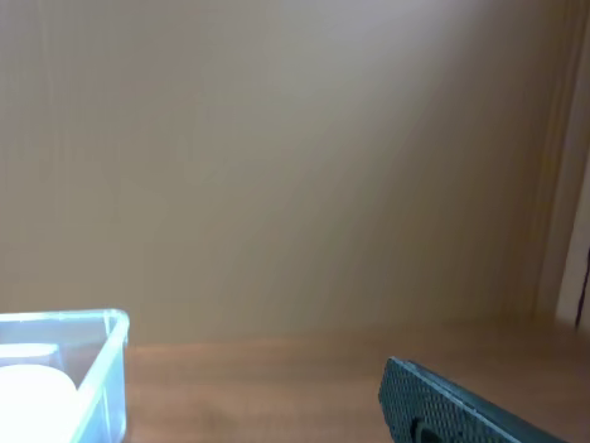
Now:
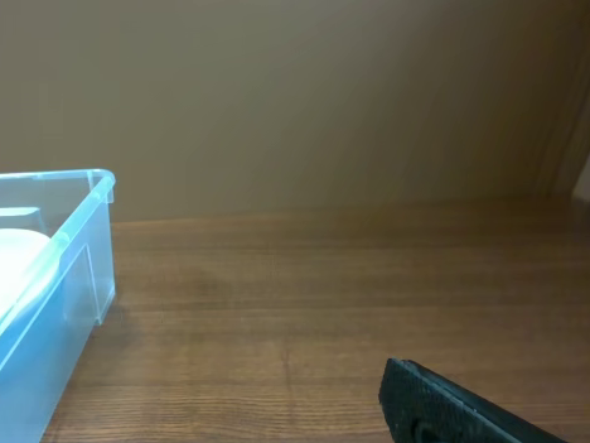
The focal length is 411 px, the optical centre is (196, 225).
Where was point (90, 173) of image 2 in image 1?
[106, 317]
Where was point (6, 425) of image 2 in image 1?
out of view
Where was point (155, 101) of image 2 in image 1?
[164, 238]
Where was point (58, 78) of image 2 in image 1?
[79, 220]
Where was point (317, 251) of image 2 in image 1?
[318, 380]
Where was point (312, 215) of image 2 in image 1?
[312, 339]
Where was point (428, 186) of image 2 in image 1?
[419, 309]
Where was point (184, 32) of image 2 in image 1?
[190, 181]
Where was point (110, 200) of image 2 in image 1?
[125, 340]
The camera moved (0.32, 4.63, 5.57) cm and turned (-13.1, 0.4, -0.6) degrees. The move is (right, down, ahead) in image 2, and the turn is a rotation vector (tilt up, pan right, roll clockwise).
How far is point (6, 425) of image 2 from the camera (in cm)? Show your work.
Match in image 1: out of view, so can't triangulate
Depth ≈ 23.4 cm
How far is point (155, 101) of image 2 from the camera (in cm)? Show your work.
Match in image 1: (164, 238)
Lens distortion: small
With the camera's turn undone = (164, 238) rotated by (13.1, -0.4, 0.6) degrees = (161, 143)
Disparity in y = 143 − 101 = 42 px
Pixels from centre = 143 − 225 = -82 px
Depth = (focal length × move down − pixels from centre × move ahead) / disparity = (411 × 4.63 − (-82) × 5.57) / 42 = (1902.93 − (-456.74)) / 42 = 2359.67 / 42 = 56.2 cm
